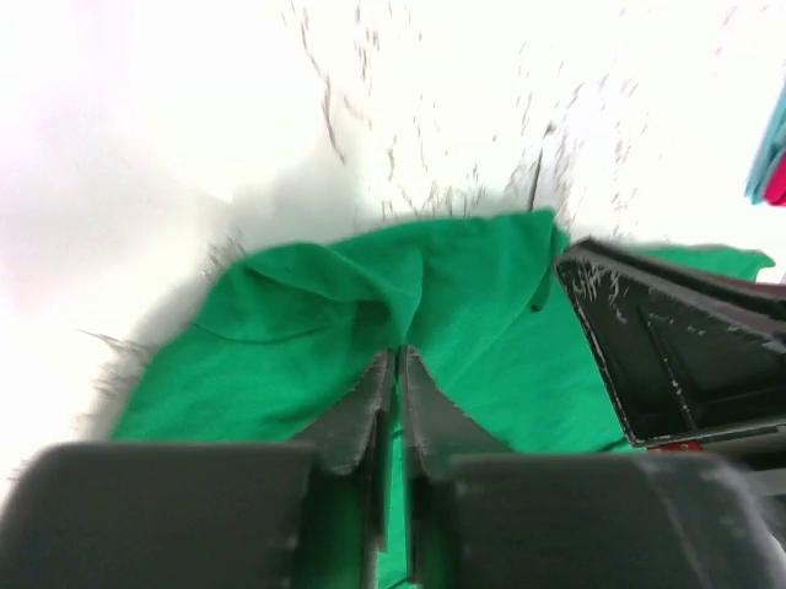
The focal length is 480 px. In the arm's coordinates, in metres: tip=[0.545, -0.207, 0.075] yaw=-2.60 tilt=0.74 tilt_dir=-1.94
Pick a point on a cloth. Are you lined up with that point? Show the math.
Cloth: at (299, 315)
Where the gripper would land, going straight down: (324, 302)
Offset right in the picture ≈ -0.010 m
Offset up in the picture ≈ -0.003 m
Picture right, in the arm's axes = (cos(yaw), sin(yaw)) = (cos(-2.60), sin(-2.60)) = (-0.857, -0.516)
Picture up, in the arm's axes = (-sin(yaw), cos(yaw)) = (0.516, -0.857)
Move = offset right · picture right + offset up · picture up = -0.010 · (-0.857, -0.516) + (-0.003) · (0.516, -0.857) = (0.007, 0.008) m
New position = tip + move = (0.545, -0.207) + (0.007, 0.008) = (0.552, -0.199) m
Length of the move = √(0.007² + 0.008²) = 0.011 m
Lined up (within 0.02 m)? 0.011 < 0.02, so yes
